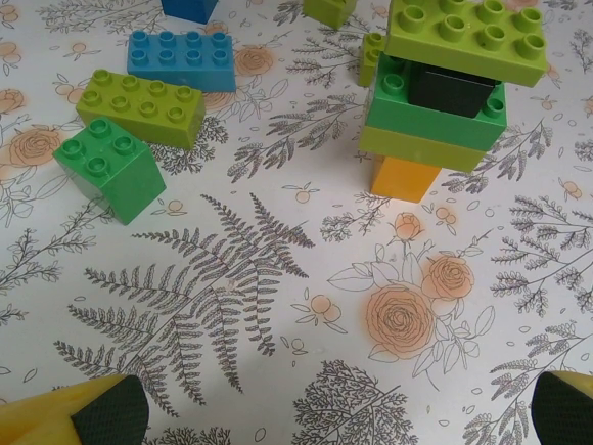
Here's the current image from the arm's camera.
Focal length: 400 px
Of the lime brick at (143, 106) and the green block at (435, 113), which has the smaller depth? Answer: The green block.
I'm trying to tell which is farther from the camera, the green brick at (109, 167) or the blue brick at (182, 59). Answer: The blue brick.
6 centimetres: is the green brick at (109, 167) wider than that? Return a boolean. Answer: False
